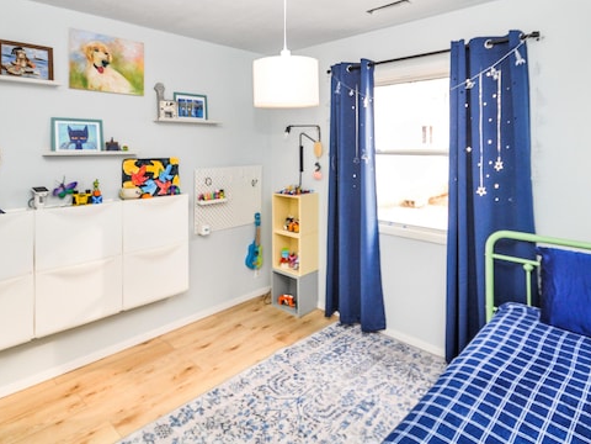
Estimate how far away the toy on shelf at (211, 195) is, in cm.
336.1
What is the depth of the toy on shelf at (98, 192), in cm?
260.5
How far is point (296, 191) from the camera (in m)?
3.52
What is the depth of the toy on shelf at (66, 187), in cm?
249.8
